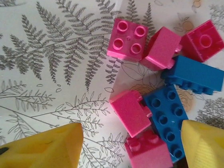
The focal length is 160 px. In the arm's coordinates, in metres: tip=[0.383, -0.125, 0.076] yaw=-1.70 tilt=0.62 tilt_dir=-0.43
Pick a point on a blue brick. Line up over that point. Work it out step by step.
Blue brick: at (168, 122)
Spot straight below the gripper: (124, 121)
Error right in the image: about 0.039 m
Error up in the image: about -0.004 m
Image right, in the arm's axes = (cos(yaw), sin(yaw)) = (cos(-1.70), sin(-1.70)) = (-0.129, -0.992)
Image up, in the arm's axes = (-sin(yaw), cos(yaw)) = (0.992, -0.129)
Move = error right * image right + error up * image up = 0.039 * (-0.129, -0.992) + (-0.004) * (0.992, -0.129) = (-0.009, -0.038) m
Goal = tip + move = (0.383, -0.125) + (-0.009, -0.038) = (0.374, -0.163) m
Length of the move = sqrt((-0.009)^2 + (-0.038)^2) = 0.039 m
Lined up already (within 0.02 m)? 0.039 >= 0.02, so no
